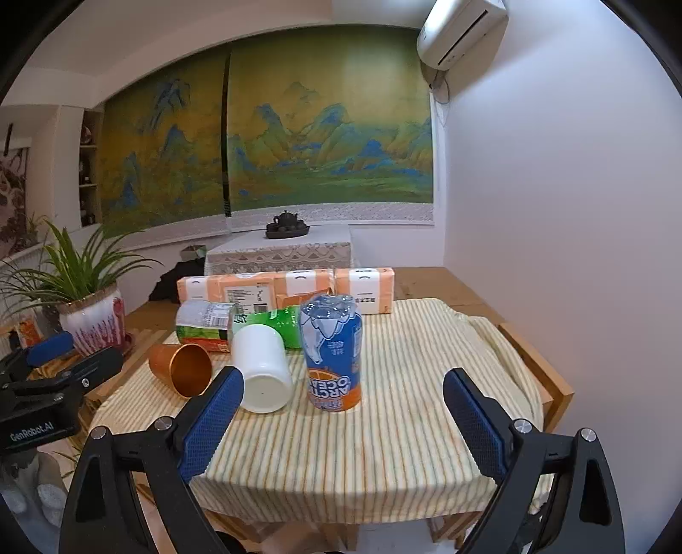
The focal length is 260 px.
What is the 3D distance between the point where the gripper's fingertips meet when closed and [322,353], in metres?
0.121

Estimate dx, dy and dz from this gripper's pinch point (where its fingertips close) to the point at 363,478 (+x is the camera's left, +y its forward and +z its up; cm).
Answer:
(-1.9, 6.5, -12.9)

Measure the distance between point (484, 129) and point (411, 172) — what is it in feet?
2.219

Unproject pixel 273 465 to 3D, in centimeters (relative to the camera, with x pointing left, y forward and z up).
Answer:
(6.5, 20.7, -16.3)

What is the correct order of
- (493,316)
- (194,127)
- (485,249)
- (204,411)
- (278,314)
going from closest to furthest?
(204,411) → (278,314) → (493,316) → (485,249) → (194,127)

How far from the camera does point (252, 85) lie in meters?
1.372

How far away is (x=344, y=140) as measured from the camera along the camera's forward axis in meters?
1.572

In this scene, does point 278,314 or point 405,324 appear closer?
point 278,314

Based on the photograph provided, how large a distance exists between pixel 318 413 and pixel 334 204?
165.7 cm

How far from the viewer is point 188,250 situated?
1673 millimetres

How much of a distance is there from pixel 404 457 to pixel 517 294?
3.482 feet

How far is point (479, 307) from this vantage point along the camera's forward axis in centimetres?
121.8

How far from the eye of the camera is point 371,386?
317 mm

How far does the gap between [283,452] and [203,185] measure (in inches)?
77.98

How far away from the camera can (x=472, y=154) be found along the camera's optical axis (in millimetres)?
1219

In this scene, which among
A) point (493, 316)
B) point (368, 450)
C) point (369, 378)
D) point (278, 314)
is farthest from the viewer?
point (493, 316)

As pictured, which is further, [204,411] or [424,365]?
[424,365]

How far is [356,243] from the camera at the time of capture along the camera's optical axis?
1.855 meters

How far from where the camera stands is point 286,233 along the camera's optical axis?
131.1cm

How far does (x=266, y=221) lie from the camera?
5.837ft

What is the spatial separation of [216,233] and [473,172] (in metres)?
1.785

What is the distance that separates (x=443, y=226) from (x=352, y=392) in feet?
5.884

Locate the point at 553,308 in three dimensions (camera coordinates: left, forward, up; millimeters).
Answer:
(-776, 734, -52)

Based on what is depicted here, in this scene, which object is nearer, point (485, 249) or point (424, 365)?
point (424, 365)

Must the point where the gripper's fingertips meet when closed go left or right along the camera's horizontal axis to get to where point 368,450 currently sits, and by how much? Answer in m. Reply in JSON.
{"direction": "right", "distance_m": 0.025}

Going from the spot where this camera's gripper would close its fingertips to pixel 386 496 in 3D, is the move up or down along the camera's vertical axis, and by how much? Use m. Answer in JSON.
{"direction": "down", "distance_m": 0.142}

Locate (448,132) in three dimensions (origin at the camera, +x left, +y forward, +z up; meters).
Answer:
(-0.737, 1.465, 1.122)
